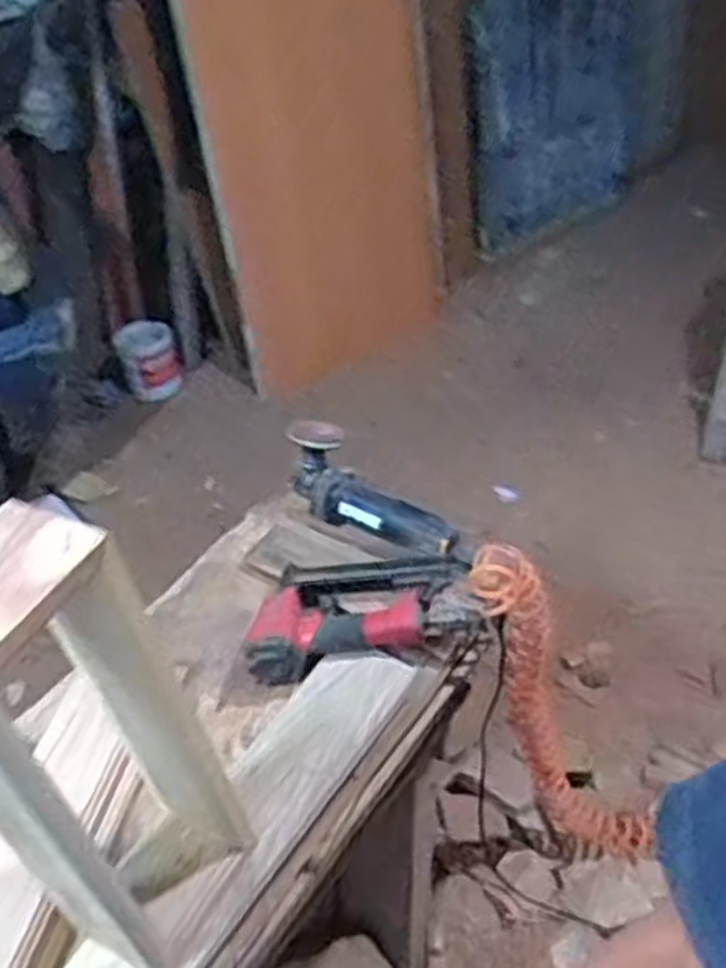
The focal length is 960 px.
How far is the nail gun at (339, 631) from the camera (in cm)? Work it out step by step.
Edges: (246, 635), (467, 573)
True size ≈ 26.7 cm
Apparent size = √((467 − 246)² + (635 − 573)²) = 230 px
Distance = focal length × true size / apparent size = 960 × 26.7 / 230 = 111.4 cm
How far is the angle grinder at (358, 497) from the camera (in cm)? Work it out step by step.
Edges: (304, 421), (463, 559)
True size ≈ 28.0 cm
Apparent size = √((463 − 304)² + (559 − 421)²) = 211 px
Distance = focal length × true size / apparent size = 960 × 28.0 / 211 = 127.4 cm
